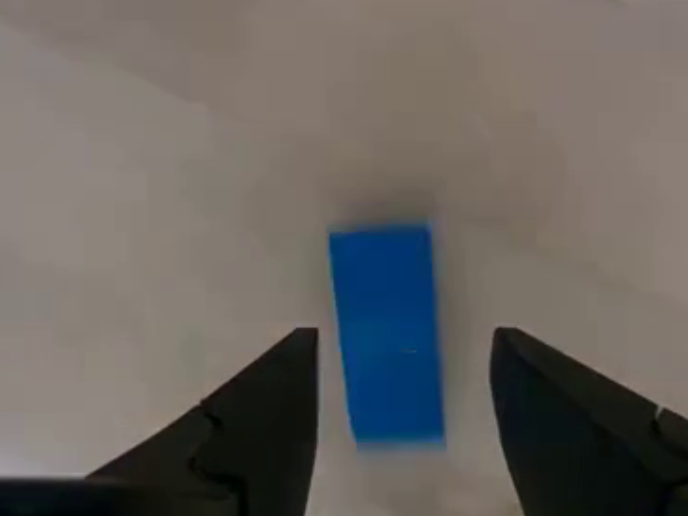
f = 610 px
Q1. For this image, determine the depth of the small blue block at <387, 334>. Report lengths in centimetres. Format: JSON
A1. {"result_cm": 12.0}

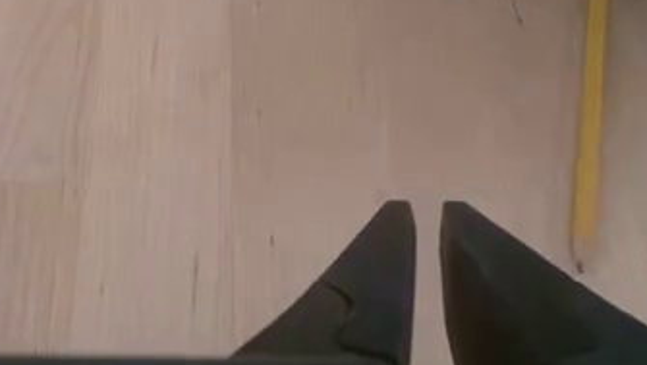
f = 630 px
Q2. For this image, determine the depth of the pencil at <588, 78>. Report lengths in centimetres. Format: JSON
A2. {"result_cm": 23.3}

